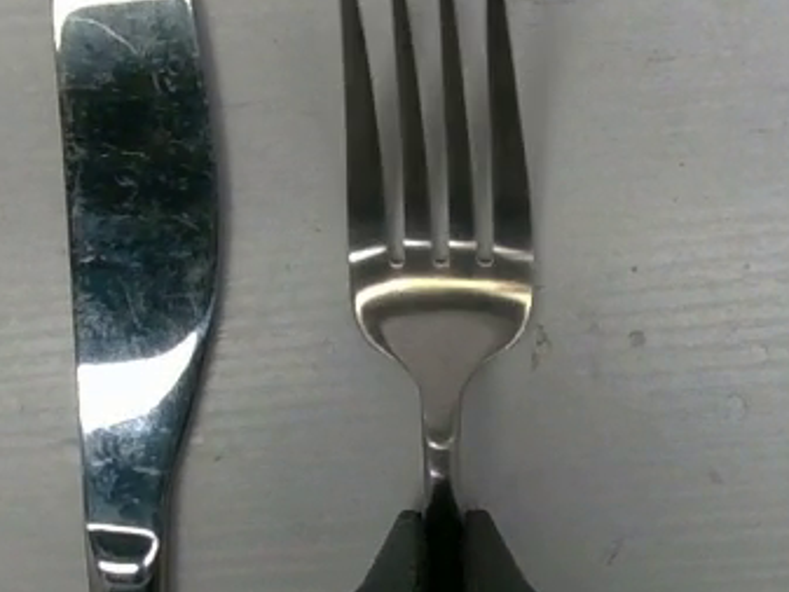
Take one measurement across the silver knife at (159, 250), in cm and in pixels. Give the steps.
Physical size: about 2.2 cm
Opposite edges: (71, 257), (216, 247)
Size in pixels = sqrt((216 - 71)^2 + (257 - 247)^2) = 145 px
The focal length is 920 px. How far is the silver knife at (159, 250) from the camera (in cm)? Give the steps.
Depth = focal length * physical size / size in pixels = 920 * 2.2 / 145 = 14.0 cm
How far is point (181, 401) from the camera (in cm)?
14.4
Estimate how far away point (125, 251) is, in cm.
13.5
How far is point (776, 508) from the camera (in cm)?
14.7
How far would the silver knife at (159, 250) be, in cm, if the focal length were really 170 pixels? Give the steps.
Depth = focal length * physical size / size in pixels = 170 * 2.2 / 145 = 2.6 cm
